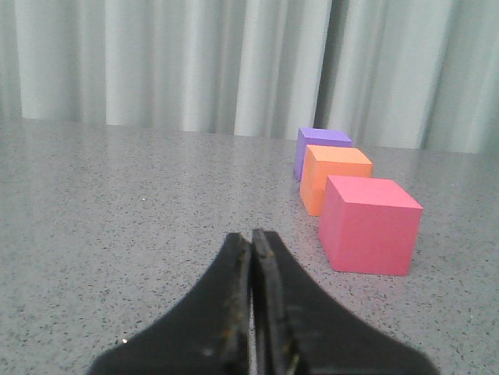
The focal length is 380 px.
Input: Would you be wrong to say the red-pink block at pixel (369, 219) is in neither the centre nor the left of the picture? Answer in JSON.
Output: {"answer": "no"}
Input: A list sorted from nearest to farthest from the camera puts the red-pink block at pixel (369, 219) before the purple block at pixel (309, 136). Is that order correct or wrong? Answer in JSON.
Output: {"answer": "correct"}
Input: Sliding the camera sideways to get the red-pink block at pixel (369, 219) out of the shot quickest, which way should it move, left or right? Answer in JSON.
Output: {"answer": "left"}
